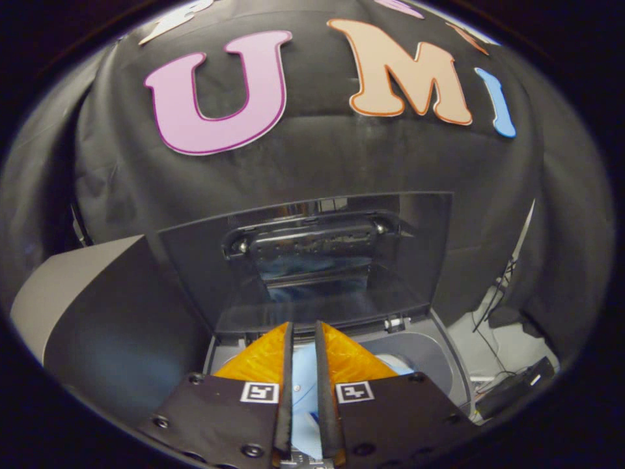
(1) Tell me: the washing machine at pixel <428, 352> or pixel <211, 133>, which is nearer the camera? Reply in plain English.
Solution: Between the washing machine at pixel <428, 352> and pixel <211, 133>, the lens is nearest to the washing machine at pixel <428, 352>.
(2) Report the depth value at pixel <163, 368>. Round it. Reply in plain English.
Solution: In this image, the depth of pixel <163, 368> is roughly 0.15 m.
(3) Pixel <350, 106> and pixel <138, 206>: which is further from the camera? Reply in plain English.
Solution: Measured from the camera, the farther of pixel <350, 106> and pixel <138, 206> is pixel <138, 206>.
(4) is pixel <402, 292> nearer to camera compared to pixel <306, 262>
Reply YES or NO.
Solution: NO
(5) Give an estimate of the distance between pixel <350, 106> and the washing machine at pixel <428, 352>. Round it. Reply in plain English.
Solution: The washing machine at pixel <428, 352> lies at a distance from pixel <350, 106> of about 0.48 m.
(6) Distance of pixel <349, 184> from the lens? Round it. Reply in plain English.
Solution: Seen from the camera, pixel <349, 184> lies at a depth of 0.39 m.
(7) how far is it pixel <163, 368> to pixel <349, 184>
Round it. Reply in plain English.
Solution: The distance from pixel <163, 368> to pixel <349, 184> is 0.45 m.
(8) What is the true 3D distance from pixel <211, 133> to pixel <402, 292>? Round it. Reply in plain English.
Solution: The actual distance between pixel <211, 133> and pixel <402, 292> is close to 0.44 m.
